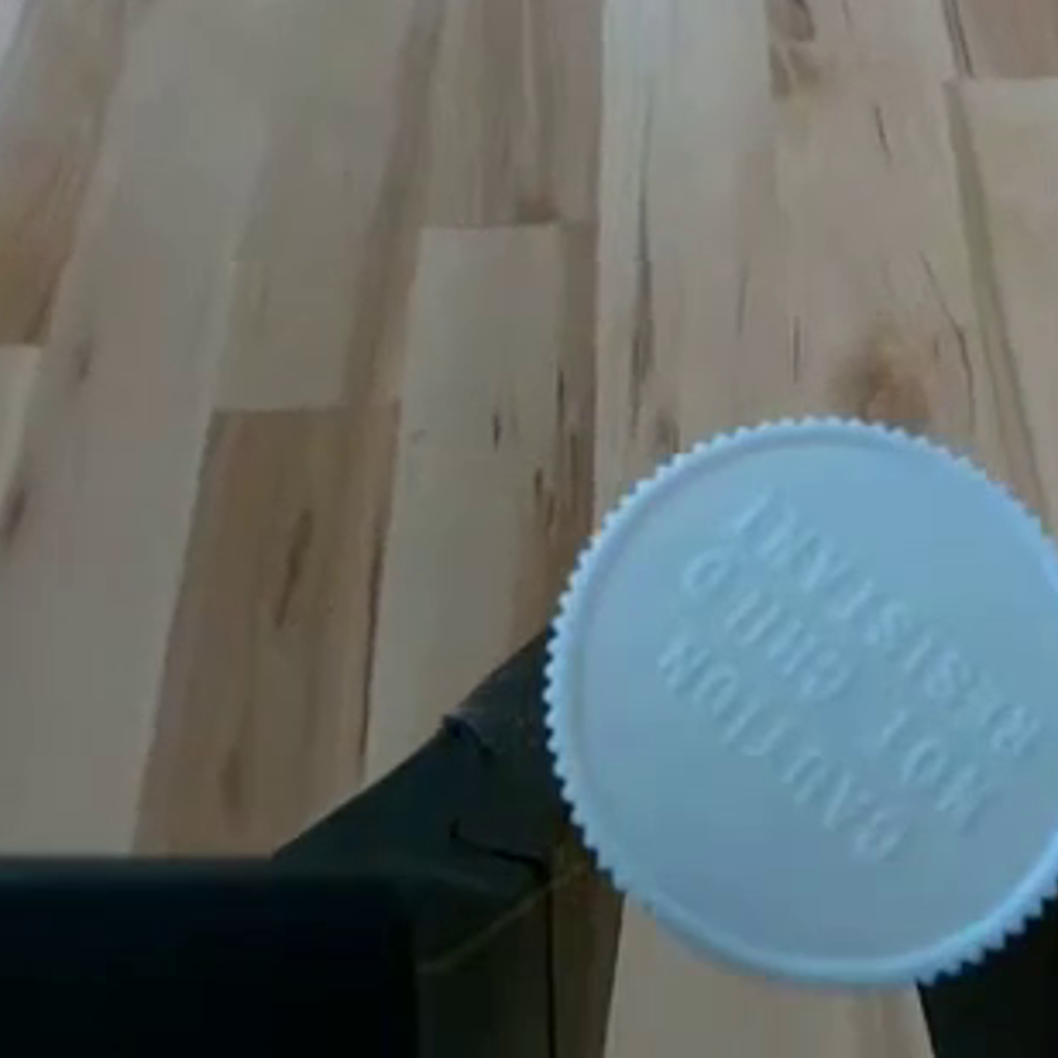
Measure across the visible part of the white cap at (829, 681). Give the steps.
Real span: about 3.0 cm
Edge pixels: (829, 424), (829, 980)
Apparent span = 980 - 424 = 556 px
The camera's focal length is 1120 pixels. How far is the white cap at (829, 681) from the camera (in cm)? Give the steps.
Distance from the camera = focal length * real span / apparent span = 1120 * 3.0 / 556 = 6.0 cm
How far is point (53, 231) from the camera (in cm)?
27.8
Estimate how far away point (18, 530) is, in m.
0.24
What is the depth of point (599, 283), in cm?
26.5
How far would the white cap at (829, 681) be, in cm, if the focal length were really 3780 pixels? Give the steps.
Distance from the camera = focal length * real span / apparent span = 3780 * 3.0 / 556 = 20.4 cm
